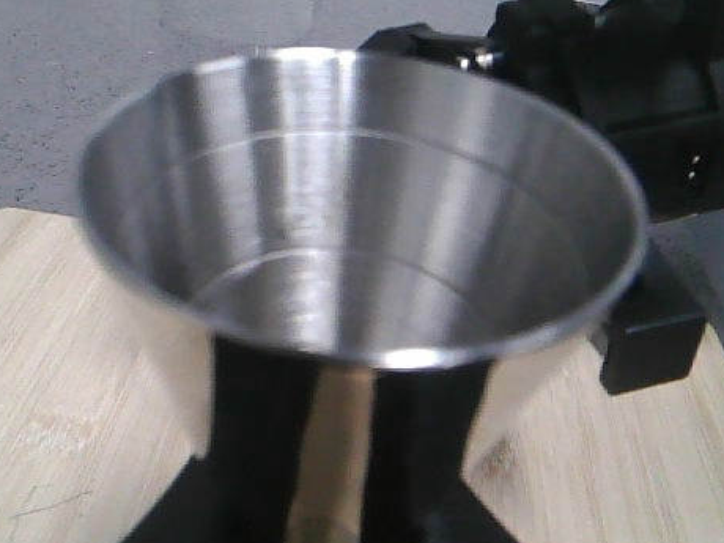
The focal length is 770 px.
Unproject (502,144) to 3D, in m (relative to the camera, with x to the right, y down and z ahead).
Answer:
(0.019, -0.017, 0.104)

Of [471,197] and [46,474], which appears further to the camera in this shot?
[46,474]

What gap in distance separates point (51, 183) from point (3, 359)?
0.415ft

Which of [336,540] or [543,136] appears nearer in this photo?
[336,540]

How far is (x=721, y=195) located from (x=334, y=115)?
14.7 centimetres

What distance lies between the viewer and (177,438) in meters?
0.223

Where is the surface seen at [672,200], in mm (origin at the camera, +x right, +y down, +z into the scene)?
(81, -19, 210)

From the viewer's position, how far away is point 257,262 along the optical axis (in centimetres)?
11.7

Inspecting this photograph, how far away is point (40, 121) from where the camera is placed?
387mm

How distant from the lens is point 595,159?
0.305 ft

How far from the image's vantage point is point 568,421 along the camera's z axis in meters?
0.256

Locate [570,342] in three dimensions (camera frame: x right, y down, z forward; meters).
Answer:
(0.019, 0.006, 0.071)

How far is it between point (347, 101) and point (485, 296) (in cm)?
3.4

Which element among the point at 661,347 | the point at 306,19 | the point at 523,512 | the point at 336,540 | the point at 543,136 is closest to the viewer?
the point at 336,540

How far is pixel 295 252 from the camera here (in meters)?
0.119

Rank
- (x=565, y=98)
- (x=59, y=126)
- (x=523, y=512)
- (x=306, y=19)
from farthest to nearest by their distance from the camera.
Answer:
(x=306, y=19) > (x=59, y=126) > (x=523, y=512) > (x=565, y=98)

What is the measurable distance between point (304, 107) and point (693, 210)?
0.483 ft

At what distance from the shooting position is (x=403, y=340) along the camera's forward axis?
12.4 cm

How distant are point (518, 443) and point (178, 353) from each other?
0.642ft

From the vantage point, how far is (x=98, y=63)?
45.2 centimetres

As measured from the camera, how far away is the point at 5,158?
1.159 feet

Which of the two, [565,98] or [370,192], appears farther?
[565,98]

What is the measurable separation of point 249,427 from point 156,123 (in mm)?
46
